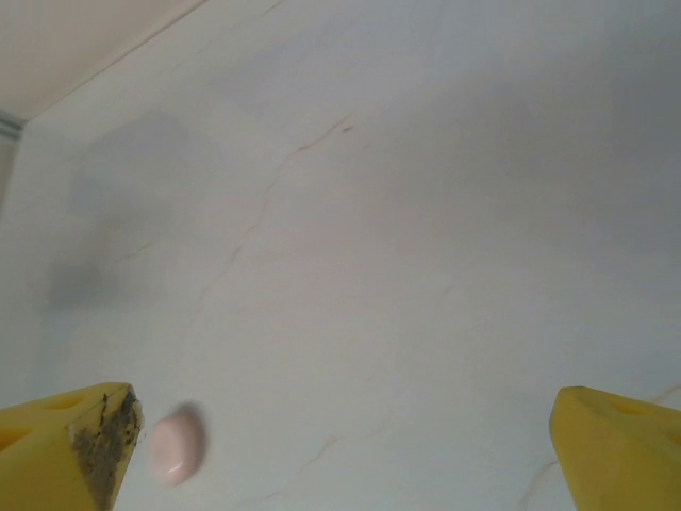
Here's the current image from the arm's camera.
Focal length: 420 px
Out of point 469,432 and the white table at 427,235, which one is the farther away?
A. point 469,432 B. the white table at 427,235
B
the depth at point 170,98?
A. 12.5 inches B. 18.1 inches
B
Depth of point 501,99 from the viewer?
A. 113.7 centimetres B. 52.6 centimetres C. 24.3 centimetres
C
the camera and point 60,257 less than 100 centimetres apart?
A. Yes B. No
A
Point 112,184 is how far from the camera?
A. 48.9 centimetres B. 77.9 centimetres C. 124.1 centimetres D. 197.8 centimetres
A
